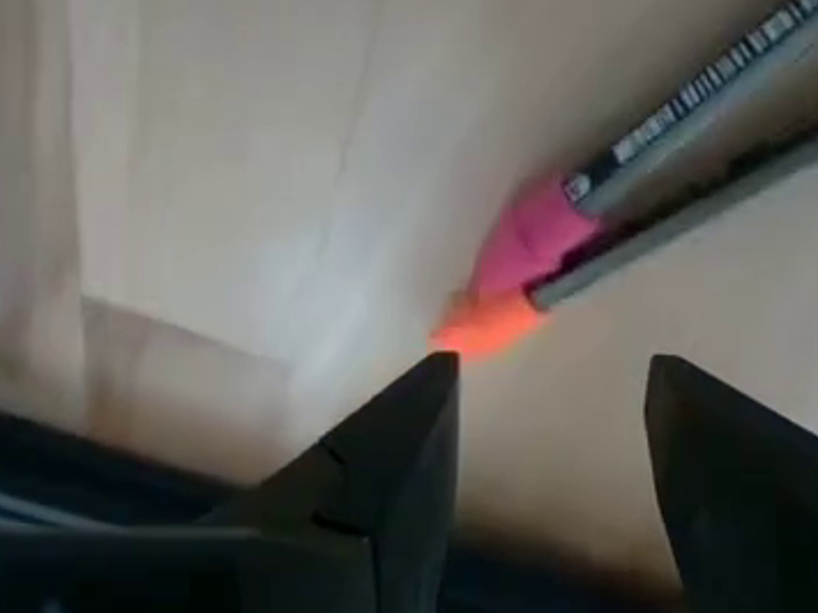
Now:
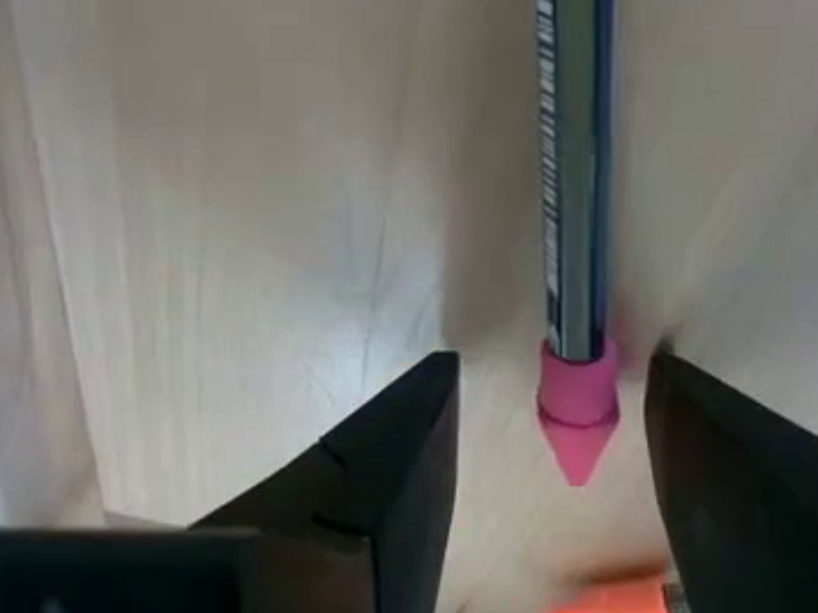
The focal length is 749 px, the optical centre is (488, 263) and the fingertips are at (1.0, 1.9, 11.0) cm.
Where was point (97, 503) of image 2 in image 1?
[75, 288]
